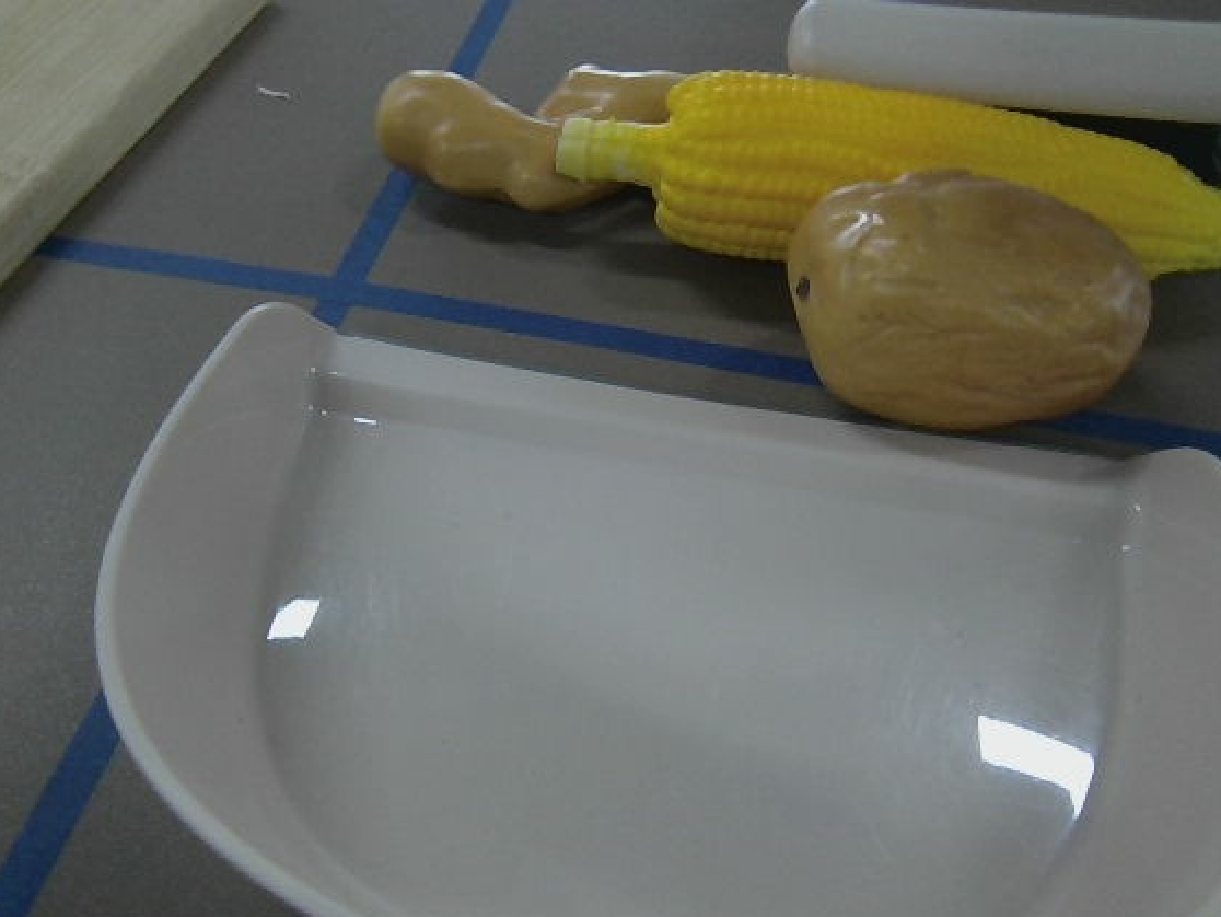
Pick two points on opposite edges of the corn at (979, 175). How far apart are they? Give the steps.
Physical span ≈ 18.3 cm
Edge pixels: (556, 156), (1210, 186)
Span in the image = √((1210 − 556)² + (186 − 156)²) = 655 px
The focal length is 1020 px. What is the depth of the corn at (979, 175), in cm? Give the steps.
Depth = focal length × physical span / span in the image = 1020 × 18.3 / 655 = 28.5 cm
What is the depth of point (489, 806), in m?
0.210
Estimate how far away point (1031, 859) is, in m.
0.206
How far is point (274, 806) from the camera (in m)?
0.207
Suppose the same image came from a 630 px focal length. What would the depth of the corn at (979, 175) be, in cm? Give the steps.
Depth = focal length × physical span / span in the image = 630 × 18.3 / 655 = 17.6 cm
